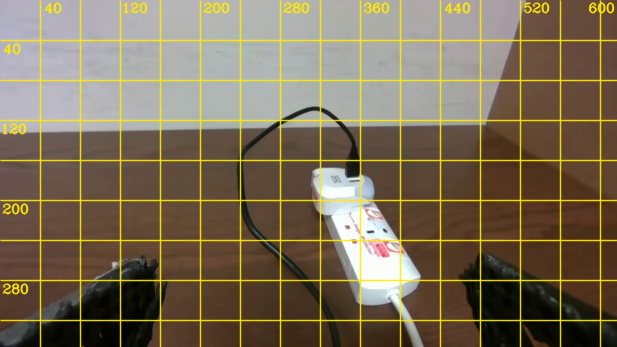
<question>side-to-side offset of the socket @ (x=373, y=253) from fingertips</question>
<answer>right: 0.07 meters</answer>
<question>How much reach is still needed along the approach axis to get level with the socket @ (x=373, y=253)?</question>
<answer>approximately 0.17 meters</answer>
